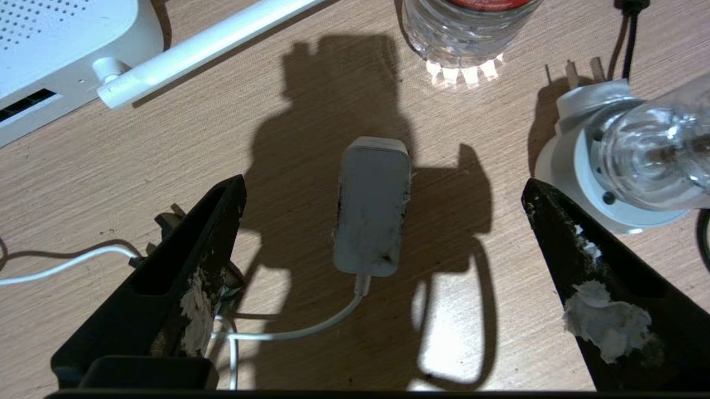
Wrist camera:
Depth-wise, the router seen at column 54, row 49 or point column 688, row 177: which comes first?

Point column 688, row 177

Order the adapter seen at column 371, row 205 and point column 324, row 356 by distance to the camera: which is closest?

The adapter seen at column 371, row 205

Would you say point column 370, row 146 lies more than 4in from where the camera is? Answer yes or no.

Yes

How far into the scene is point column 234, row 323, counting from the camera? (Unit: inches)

About 7.7in

